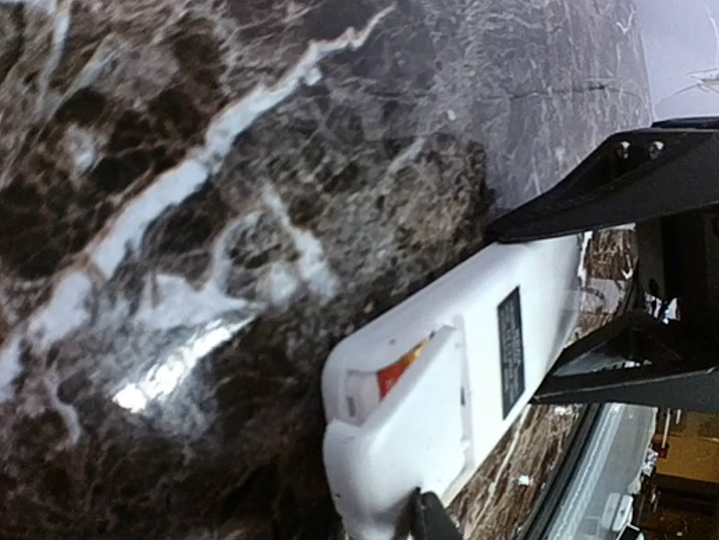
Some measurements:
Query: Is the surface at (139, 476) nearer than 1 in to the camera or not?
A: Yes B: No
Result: B
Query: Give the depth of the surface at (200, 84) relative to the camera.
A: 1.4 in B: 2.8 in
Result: B
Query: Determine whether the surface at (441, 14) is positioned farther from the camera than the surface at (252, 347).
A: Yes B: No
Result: A
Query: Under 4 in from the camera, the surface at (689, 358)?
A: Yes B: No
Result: B
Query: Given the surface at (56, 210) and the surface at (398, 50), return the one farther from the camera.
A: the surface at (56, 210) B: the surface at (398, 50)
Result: B
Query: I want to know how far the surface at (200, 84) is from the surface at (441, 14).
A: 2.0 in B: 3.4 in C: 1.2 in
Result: B
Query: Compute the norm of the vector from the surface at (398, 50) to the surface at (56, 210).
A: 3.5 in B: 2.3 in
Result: A
